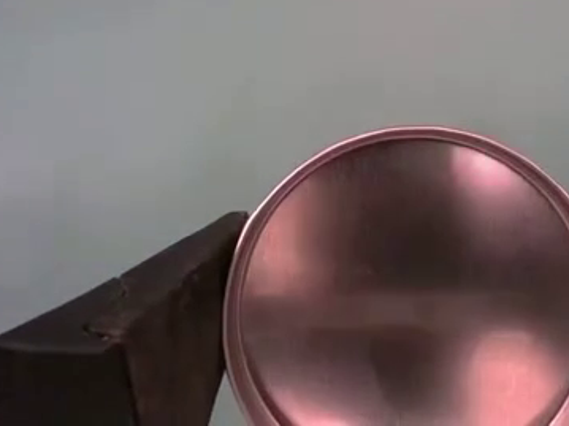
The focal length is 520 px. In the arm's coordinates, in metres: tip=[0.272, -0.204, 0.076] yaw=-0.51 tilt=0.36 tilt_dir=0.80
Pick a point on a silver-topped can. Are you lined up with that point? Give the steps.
Silver-topped can: pixel (417, 282)
Spot straight below the gripper: (410, 235)
Gap right in the picture ≈ -0.002 m
Gap up in the picture ≈ -0.005 m
Picture right, in the arm's axes = (cos(yaw), sin(yaw)) = (cos(-0.51), sin(-0.51)) = (0.873, -0.488)
Picture up, in the arm's axes = (-sin(yaw), cos(yaw)) = (0.488, 0.873)
Move = gap right × picture right + gap up × picture up = -0.002 × (0.873, -0.488) + (-0.005) × (0.488, 0.873) = (-0.004, -0.003) m
New position = tip + move = (0.272, -0.204) + (-0.004, -0.003) = (0.268, -0.207) m
Distance to move = √((-0.004)² + (-0.003)²) = 0.005 m
Lined up (within 0.02 m)? 0.005 < 0.02, so yes
